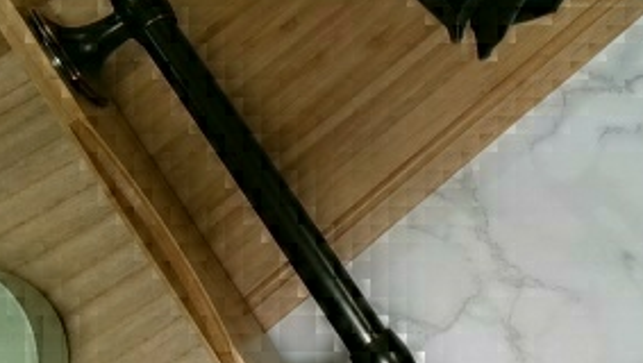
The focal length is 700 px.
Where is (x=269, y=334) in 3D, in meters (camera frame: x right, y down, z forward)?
(-0.032, 0.095, 0.437)

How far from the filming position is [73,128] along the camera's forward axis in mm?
349

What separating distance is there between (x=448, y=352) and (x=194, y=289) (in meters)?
0.176

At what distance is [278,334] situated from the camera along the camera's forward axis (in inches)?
17.22

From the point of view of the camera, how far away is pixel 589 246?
43.8 centimetres

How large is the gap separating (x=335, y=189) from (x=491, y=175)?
10.2 centimetres

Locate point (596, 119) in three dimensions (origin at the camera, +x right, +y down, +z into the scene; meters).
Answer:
(0.176, -0.040, 0.447)

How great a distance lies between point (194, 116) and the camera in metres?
0.373

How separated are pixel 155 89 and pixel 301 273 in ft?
0.540

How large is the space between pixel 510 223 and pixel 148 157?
0.227 m

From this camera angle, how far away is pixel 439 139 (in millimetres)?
437

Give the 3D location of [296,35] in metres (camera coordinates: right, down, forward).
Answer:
(-0.016, -0.093, 0.444)

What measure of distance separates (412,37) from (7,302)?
0.940 feet

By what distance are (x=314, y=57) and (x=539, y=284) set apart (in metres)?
0.200

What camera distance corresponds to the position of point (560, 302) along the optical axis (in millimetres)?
434

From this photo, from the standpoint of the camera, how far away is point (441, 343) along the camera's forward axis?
1.425ft

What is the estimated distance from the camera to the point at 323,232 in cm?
43.0

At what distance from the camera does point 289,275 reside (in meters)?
0.427
